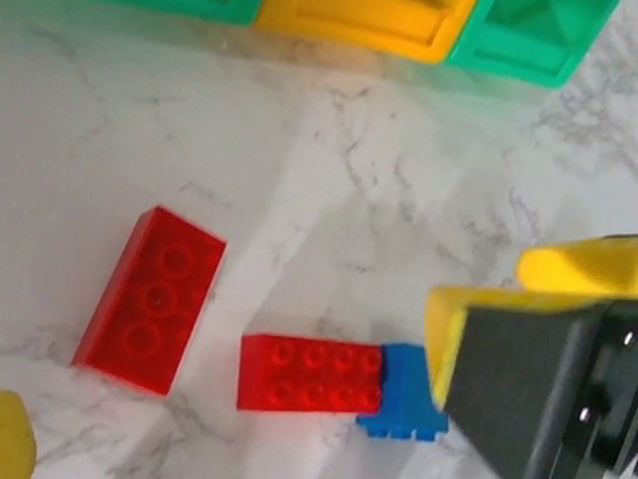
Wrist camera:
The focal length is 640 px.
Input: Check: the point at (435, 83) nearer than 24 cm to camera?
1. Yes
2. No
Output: 2. No
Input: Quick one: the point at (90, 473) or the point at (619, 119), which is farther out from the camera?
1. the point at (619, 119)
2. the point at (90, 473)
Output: 1. the point at (619, 119)
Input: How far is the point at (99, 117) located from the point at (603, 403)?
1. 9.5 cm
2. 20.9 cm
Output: 2. 20.9 cm
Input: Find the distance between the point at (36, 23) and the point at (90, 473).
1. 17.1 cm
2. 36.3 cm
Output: 1. 17.1 cm
